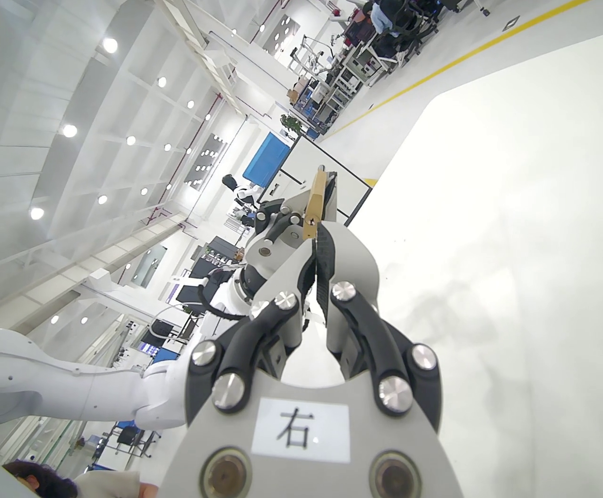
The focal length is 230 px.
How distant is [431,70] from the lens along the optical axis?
2.390m

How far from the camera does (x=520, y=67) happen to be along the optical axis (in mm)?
313

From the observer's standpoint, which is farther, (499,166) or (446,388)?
(499,166)

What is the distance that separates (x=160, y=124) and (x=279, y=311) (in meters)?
5.821

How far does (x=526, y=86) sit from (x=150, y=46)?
16.329ft

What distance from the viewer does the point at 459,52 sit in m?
2.017

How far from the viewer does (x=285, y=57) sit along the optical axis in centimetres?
535.0

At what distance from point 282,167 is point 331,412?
79.37 inches

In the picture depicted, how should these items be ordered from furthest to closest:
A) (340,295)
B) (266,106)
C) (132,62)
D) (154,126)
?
1. (266,106)
2. (154,126)
3. (132,62)
4. (340,295)

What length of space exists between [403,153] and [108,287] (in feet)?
17.836

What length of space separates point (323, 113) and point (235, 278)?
5913mm

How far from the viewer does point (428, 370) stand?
65 mm

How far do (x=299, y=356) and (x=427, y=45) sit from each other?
427.9 centimetres

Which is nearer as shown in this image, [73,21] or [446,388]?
[446,388]

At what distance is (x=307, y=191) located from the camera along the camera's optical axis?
186 millimetres

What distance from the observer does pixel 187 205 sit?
5742 mm

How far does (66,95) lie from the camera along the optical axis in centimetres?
245.6

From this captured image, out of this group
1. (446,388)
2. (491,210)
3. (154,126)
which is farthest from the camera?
(154,126)

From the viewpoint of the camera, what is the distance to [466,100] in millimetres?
400

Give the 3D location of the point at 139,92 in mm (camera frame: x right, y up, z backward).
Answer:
(-2736, 2637, -3490)

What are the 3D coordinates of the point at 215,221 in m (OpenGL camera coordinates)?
(-2.210, 0.734, -5.797)

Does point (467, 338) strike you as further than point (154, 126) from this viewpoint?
No

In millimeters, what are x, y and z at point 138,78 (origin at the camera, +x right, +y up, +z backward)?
(-2648, 2758, -3320)
